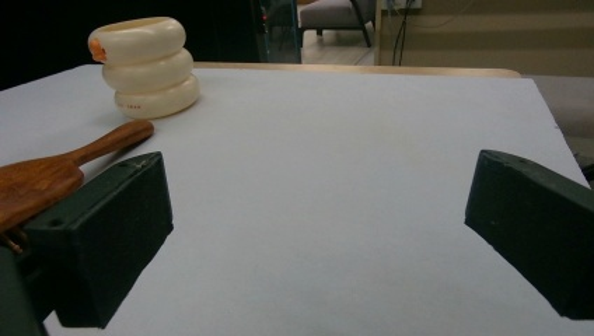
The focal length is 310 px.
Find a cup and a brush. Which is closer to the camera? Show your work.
Cup: at (144, 66), depth ≈ 33.1 cm
Brush: at (59, 174), depth ≈ 21.3 cm
Compare the depths: 21.3 < 33.1
Closer to the camera: brush
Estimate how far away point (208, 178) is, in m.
0.251
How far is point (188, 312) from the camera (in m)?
0.153
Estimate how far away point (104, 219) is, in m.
0.063
